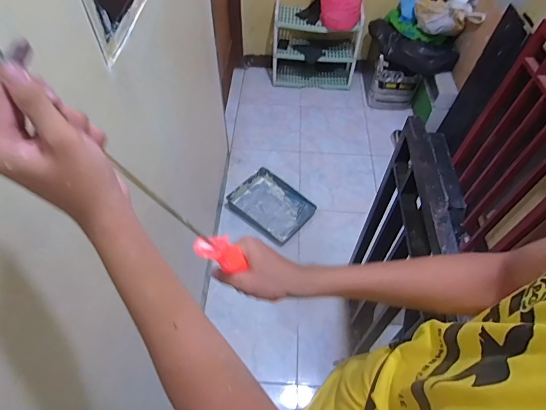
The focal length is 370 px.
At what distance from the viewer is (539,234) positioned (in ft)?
4.078

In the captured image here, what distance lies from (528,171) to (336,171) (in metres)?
0.865

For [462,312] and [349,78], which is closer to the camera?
[462,312]

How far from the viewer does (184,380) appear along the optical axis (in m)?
0.315

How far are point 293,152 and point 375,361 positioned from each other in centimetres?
165.1

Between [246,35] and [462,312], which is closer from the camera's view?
[462,312]

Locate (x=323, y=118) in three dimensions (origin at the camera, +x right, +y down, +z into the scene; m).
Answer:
(0.307, -0.530, 2.229)

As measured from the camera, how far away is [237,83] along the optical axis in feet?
8.052

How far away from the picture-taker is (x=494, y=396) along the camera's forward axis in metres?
0.222

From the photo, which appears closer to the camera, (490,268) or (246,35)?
(490,268)

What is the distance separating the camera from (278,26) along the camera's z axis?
219.5 centimetres

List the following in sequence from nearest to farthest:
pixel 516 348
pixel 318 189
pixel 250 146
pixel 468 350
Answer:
pixel 516 348, pixel 468 350, pixel 318 189, pixel 250 146

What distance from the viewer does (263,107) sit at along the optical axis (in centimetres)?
229.3

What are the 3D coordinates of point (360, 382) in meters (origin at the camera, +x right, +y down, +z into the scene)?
(0.107, 0.217, 0.447)

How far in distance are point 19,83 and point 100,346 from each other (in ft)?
1.627

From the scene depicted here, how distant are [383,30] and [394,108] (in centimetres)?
45.4

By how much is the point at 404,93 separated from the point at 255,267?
6.752 feet

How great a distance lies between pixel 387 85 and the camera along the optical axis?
7.143 feet

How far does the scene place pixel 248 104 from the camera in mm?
2332

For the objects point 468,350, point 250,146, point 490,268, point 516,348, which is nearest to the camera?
point 516,348

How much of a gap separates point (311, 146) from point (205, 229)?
78.4cm

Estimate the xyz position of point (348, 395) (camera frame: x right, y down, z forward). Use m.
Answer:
(0.091, 0.230, 0.442)

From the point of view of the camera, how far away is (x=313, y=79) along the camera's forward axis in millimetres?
2392
